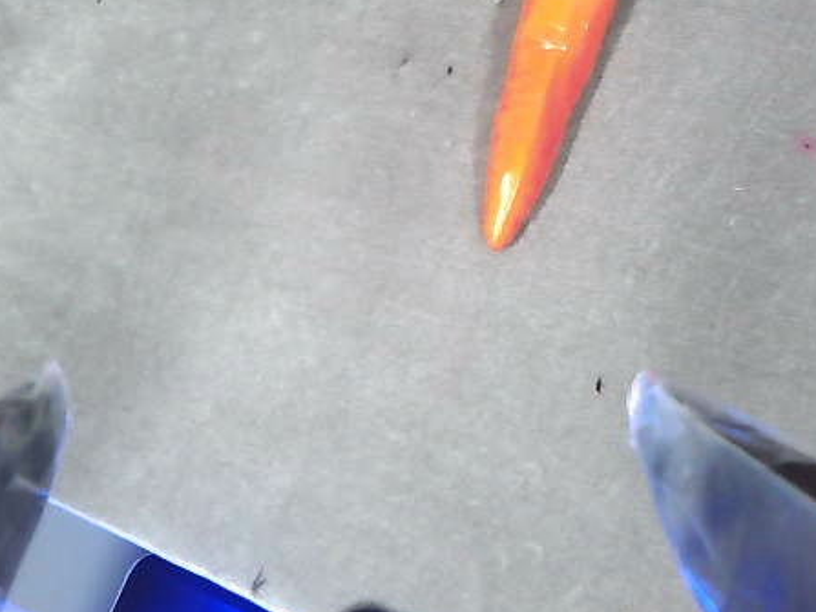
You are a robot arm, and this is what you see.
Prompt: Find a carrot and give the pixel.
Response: (546, 83)

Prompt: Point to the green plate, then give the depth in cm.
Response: I can't find the green plate in this picture.

